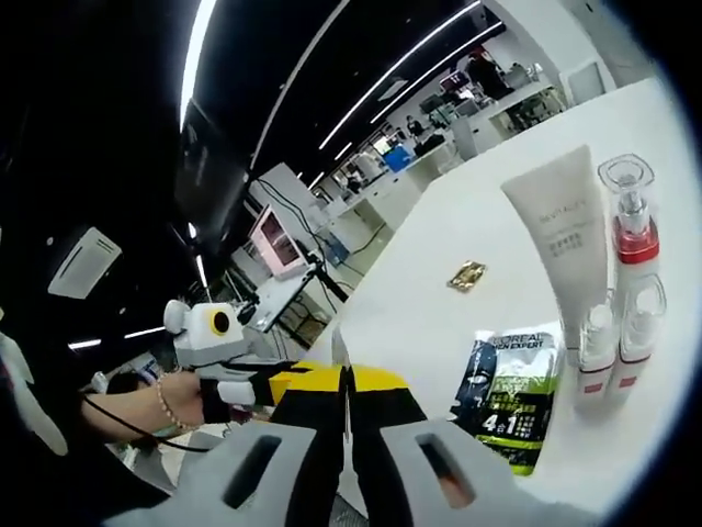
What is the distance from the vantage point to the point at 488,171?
635mm

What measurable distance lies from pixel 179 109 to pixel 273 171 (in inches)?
119.30

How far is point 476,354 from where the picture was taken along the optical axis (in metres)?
0.233

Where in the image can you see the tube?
(567, 233)

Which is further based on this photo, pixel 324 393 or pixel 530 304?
pixel 530 304

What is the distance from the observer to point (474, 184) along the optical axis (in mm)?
640

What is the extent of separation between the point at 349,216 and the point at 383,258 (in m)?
3.202

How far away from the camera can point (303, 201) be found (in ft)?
13.985

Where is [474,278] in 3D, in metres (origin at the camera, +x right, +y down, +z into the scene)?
(0.208, 0.023, 0.344)

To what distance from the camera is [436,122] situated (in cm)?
412.4

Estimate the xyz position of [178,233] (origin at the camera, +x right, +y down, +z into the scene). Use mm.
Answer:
(-1108, -201, 1206)

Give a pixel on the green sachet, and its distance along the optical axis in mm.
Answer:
[507, 397], 157 mm

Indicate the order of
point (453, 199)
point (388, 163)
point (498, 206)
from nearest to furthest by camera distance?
point (498, 206) → point (453, 199) → point (388, 163)

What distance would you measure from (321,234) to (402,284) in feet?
11.732

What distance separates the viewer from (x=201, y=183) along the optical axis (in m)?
0.651

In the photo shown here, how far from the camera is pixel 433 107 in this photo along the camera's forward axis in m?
3.913

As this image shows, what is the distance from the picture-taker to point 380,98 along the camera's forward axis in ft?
14.446

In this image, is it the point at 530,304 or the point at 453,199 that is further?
the point at 453,199

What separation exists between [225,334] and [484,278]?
369 mm
